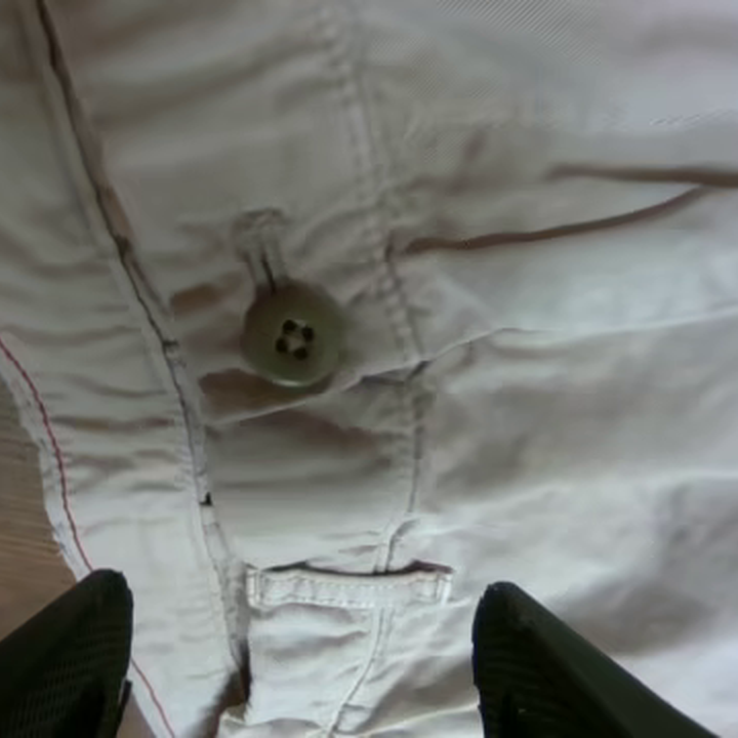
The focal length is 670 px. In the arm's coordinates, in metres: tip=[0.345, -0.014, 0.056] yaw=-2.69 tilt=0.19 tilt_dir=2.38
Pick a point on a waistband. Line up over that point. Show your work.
Waistband: pixel (111, 308)
Going straight down, the gripper lands at: (284, 354)
Offset right in the image ≈ -0.035 m
Offset up in the image ≈ 0.012 m
Image right, in the arm's axes = (cos(yaw), sin(yaw)) = (cos(-2.69), sin(-2.69)) = (-0.900, -0.436)
Image up, in the arm's axes = (-sin(yaw), cos(yaw)) = (0.436, -0.900)
Move = offset right · image right + offset up · image up = -0.035 · (-0.900, -0.436) + 0.012 · (0.436, -0.900) = (0.037, 0.004) m
New position = tip + move = (0.345, -0.014) + (0.037, 0.004) = (0.382, -0.010) m
Distance to move = √(0.037² + 0.004²) = 0.037 m
Lined up before moving (within 0.02 m)? 0.037 ≥ 0.02, so no
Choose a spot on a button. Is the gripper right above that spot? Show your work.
Button: pixel (290, 335)
Going straight down, the gripper lands at: (284, 354)
Offset right in the image ≈ 0.002 m
Offset up in the image ≈ 0.004 m
Image right, in the arm's axes = (cos(yaw), sin(yaw)) = (cos(-2.69), sin(-2.69)) = (-0.900, -0.436)
Image up, in the arm's axes = (-sin(yaw), cos(yaw)) = (0.436, -0.900)
Move = offset right · image right + offset up · image up = 0.002 · (-0.900, -0.436) + 0.004 · (0.436, -0.900) = (0.000, -0.004) m
New position = tip + move = (0.345, -0.014) + (0.000, -0.004) = (0.345, -0.018) m
Distance to move = √(0.000² + (-0.004)²) = 0.004 m
Lined up (within 0.02 m)? 0.004 < 0.02, so yes
